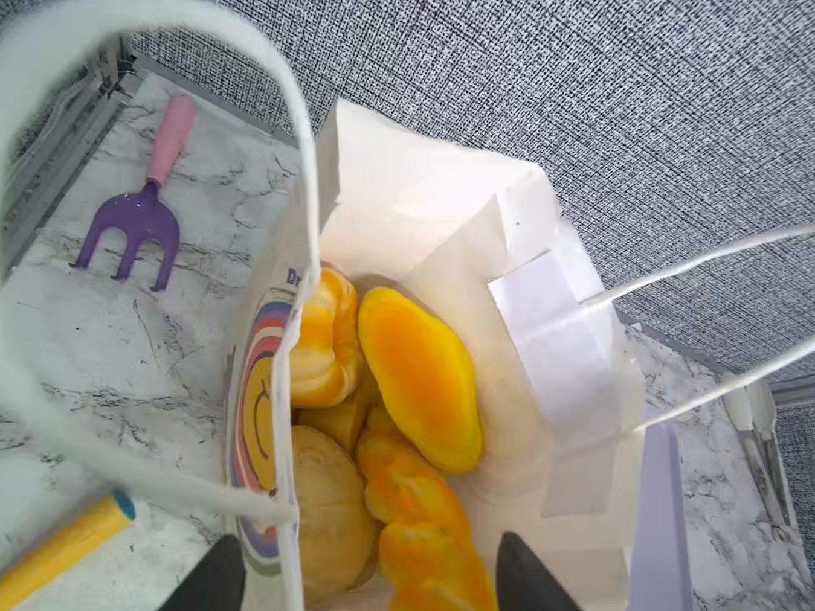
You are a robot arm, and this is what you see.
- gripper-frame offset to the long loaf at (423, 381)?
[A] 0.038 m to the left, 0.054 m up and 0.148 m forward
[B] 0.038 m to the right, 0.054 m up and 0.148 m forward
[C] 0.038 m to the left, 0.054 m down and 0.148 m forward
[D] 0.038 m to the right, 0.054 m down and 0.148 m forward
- D
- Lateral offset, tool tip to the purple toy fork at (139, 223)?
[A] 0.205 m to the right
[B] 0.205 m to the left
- B
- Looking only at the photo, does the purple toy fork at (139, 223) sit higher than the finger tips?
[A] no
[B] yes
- B
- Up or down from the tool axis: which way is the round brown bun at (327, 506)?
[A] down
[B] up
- A
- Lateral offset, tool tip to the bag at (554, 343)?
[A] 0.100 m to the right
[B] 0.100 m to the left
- A
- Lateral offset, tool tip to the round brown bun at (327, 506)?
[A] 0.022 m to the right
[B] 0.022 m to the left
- B
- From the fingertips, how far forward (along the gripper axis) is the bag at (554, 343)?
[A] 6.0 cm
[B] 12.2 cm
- B
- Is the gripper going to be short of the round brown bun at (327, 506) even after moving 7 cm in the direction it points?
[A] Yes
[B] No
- A
